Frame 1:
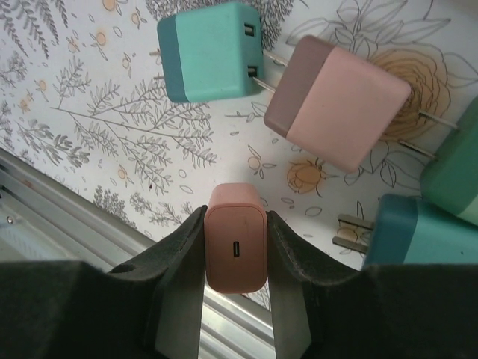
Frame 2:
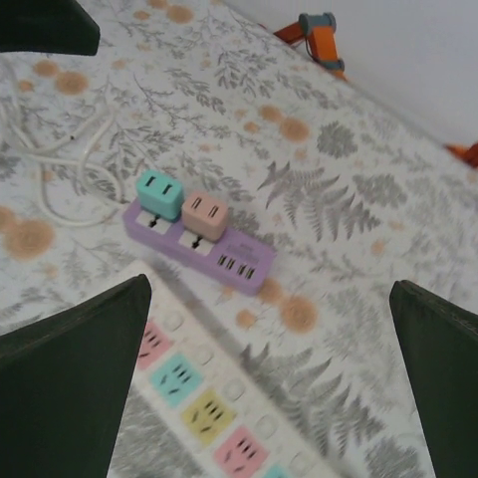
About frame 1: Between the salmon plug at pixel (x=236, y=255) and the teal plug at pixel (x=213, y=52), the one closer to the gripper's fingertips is the salmon plug.
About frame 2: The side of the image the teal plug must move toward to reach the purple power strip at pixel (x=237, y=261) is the right.
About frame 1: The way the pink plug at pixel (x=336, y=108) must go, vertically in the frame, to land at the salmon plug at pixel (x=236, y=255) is down.
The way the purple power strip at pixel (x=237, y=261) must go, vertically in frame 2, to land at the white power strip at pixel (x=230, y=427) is down.
